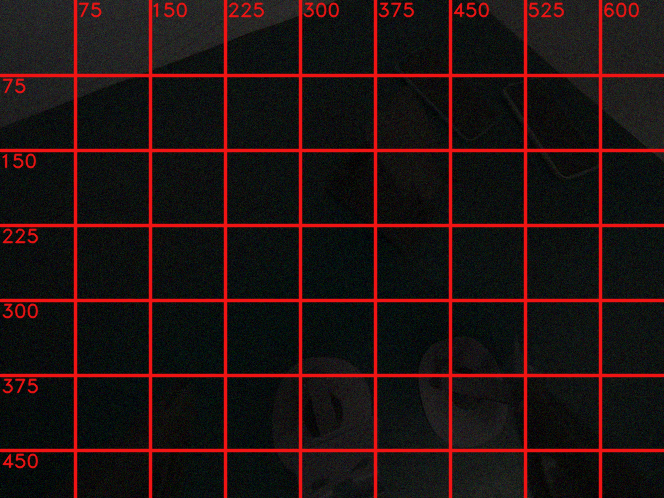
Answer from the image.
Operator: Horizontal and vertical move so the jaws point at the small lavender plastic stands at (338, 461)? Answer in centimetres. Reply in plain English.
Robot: Needs 0.7 cm left and 16.6 cm down to point at the small lavender plastic stands at (338, 461).
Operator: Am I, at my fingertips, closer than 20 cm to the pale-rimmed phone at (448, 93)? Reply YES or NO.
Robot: NO.
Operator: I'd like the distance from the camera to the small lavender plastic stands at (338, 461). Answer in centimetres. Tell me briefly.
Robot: Its depth is about 23.8 cm.
